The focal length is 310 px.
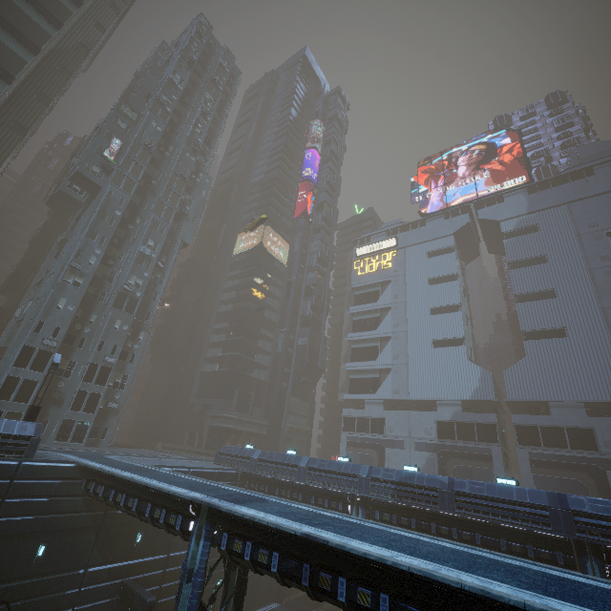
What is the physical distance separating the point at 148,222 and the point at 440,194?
54729mm

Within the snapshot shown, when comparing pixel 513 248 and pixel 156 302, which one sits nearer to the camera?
pixel 156 302

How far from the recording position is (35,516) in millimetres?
18422

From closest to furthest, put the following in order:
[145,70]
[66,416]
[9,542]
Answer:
[9,542], [66,416], [145,70]

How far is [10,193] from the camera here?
260 feet

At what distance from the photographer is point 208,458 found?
41000mm

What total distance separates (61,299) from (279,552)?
34.9 m

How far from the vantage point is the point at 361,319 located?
6206 cm

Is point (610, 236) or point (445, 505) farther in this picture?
point (610, 236)

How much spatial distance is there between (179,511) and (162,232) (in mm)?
38338

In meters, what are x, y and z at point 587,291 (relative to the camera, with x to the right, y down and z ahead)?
(38.64, -1.90, 41.84)

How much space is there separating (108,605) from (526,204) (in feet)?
230

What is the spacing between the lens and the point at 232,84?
64.4 meters

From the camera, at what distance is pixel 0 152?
3497 cm

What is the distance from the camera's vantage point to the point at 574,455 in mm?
36125

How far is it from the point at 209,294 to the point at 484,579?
59519 millimetres

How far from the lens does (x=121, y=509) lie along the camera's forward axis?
17.4 m

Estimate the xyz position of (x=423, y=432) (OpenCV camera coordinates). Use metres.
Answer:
(17.84, 19.28, 46.22)

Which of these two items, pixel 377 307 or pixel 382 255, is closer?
pixel 377 307

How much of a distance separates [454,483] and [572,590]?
14.2 m

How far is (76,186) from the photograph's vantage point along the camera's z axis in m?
42.7

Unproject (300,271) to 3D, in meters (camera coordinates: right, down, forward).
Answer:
(-1.17, -7.53, 67.88)

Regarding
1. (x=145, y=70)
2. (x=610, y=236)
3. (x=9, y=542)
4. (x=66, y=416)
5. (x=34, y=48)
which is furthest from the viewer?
(x=145, y=70)
